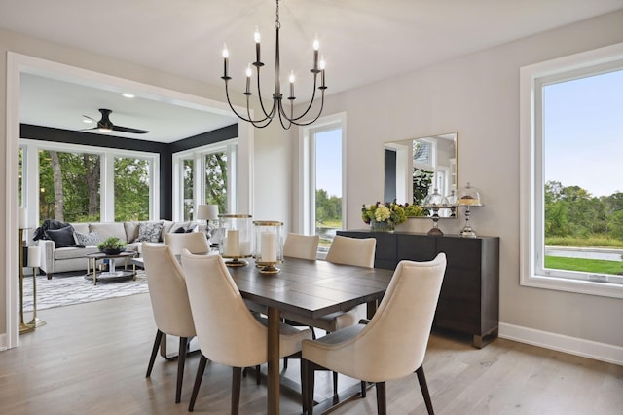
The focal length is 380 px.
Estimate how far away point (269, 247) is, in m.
2.41
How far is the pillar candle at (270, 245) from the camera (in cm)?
239.5
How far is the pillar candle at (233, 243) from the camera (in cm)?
261.5
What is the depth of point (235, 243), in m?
2.65
